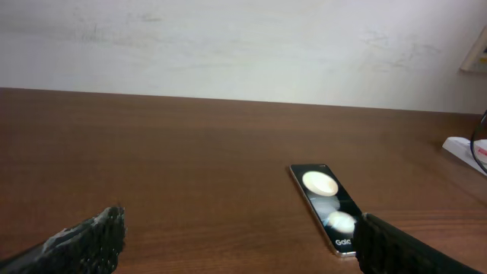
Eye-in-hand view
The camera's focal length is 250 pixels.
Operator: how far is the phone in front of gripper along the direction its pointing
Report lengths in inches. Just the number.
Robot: 7.7
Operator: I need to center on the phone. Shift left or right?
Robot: right
